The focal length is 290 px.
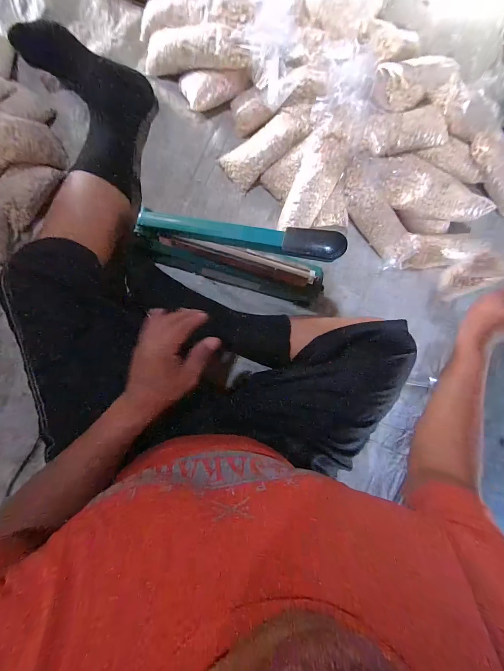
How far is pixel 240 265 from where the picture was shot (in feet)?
2.032

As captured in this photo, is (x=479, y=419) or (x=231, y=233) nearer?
(x=479, y=419)

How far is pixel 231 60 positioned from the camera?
0.573 m

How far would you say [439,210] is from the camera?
2.087ft

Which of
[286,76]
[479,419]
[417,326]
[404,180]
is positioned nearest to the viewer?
[479,419]

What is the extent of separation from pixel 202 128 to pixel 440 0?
0.705m

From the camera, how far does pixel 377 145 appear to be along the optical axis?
0.622m

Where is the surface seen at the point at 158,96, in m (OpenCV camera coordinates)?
(-0.201, -0.516, 0.630)

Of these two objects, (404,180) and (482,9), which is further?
(482,9)

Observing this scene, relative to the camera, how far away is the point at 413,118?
24.53 inches

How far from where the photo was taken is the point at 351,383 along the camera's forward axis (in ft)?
1.839

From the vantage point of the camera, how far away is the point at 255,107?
609 mm

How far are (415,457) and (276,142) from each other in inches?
25.70

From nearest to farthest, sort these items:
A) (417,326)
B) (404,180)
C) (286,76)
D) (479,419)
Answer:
(479,419), (286,76), (404,180), (417,326)

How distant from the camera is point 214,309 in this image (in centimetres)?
63.5

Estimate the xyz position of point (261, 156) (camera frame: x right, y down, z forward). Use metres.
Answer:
(0.020, -0.378, 0.615)

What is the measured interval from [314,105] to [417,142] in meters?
0.258

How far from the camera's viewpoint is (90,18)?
0.610m

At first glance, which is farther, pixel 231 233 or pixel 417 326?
pixel 417 326

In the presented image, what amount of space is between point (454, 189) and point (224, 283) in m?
0.532

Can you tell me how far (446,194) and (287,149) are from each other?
353mm

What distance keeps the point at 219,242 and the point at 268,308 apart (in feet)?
0.592

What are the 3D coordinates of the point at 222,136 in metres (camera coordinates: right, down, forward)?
(-0.066, -0.442, 0.647)
